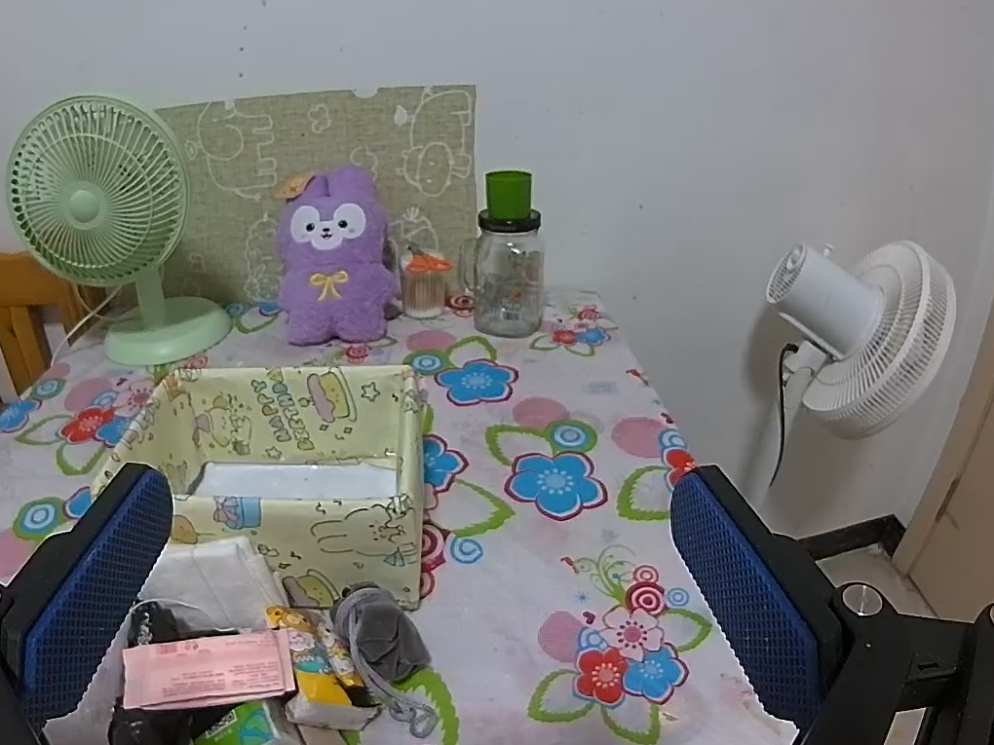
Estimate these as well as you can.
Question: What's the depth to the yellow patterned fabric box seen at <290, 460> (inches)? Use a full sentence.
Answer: The z-distance from the camera to the yellow patterned fabric box seen at <290, 460> is 18.5 inches.

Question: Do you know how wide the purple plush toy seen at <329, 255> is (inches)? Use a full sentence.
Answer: The estimated width of the purple plush toy seen at <329, 255> is 5.6 inches.

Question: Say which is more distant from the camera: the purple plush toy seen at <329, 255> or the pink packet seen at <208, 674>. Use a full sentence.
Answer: Of the pair the purple plush toy seen at <329, 255> and the pink packet seen at <208, 674>, the one farther out is the purple plush toy.

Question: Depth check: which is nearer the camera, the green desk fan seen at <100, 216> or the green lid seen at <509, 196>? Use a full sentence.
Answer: The green desk fan seen at <100, 216> and the green lid seen at <509, 196> differ in depth, and the closer of them is the green desk fan.

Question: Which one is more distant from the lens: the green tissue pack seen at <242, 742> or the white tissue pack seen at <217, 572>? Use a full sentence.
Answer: Ranking the green tissue pack seen at <242, 742> and the white tissue pack seen at <217, 572> by depth, the farther comes out as the white tissue pack.

